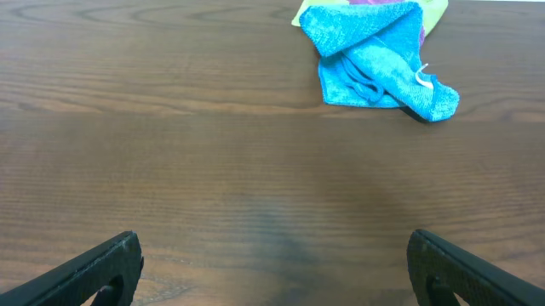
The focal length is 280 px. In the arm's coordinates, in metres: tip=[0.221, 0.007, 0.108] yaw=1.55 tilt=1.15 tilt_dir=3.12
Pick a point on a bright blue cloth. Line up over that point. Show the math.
Bright blue cloth: at (374, 55)
Spot straight below the gripper: below the picture
Offset right in the picture ≈ 0.122 m
Offset up in the picture ≈ 0.264 m
Picture right, in the arm's axes = (cos(yaw), sin(yaw)) = (cos(1.55), sin(1.55)) = (0.021, 1.000)
Picture up, in the arm's axes = (-sin(yaw), cos(yaw)) = (-1.000, 0.021)
Move = offset right × picture right + offset up × picture up = 0.122 × (0.021, 1.000) + 0.264 × (-1.000, 0.021) = (-0.261, 0.128) m
New position = tip + move = (0.221, 0.007) + (-0.261, 0.128) = (-0.040, 0.135) m
Length of the move = √((-0.261)² + 0.128²) = 0.291 m
Lined up already (within 0.02 m)? 0.291 ≥ 0.02, so no
